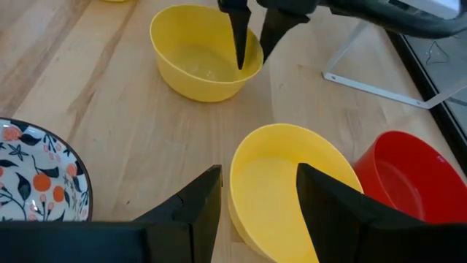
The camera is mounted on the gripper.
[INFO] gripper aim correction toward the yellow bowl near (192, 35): 2.5 inches left, then 2.5 inches up
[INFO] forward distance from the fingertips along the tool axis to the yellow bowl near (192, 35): 8.4 inches
